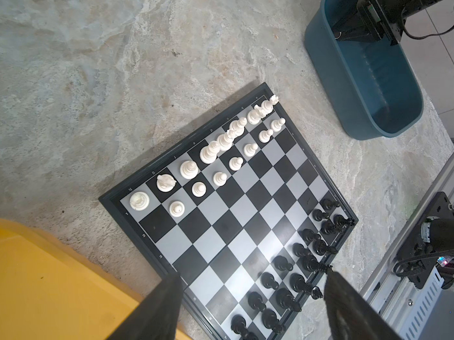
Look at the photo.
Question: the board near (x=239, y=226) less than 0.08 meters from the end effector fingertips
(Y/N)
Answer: N

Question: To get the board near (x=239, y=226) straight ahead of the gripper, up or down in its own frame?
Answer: down

